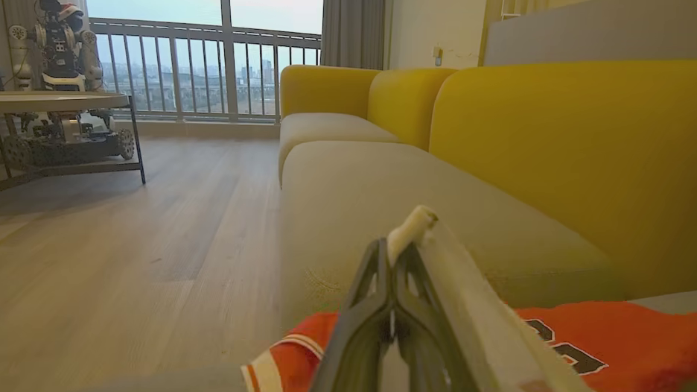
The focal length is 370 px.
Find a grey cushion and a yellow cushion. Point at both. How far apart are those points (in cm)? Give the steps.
Grey cushion: pixel (357, 185), depth ≈ 84.5 cm
Yellow cushion: pixel (658, 151), depth ≈ 59.4 cm
Offset in the image plane ≈ 52.3 cm
Depth offset = 84.5 - 59.4 = 25.1 cm
Distance = sqrt(offset in the image plane^2 + depth offset^2) = sqrt(52.3^2 + 25.1^2) = 58.0 cm
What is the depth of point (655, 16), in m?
0.88
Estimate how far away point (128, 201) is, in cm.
164.7
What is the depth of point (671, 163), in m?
0.57
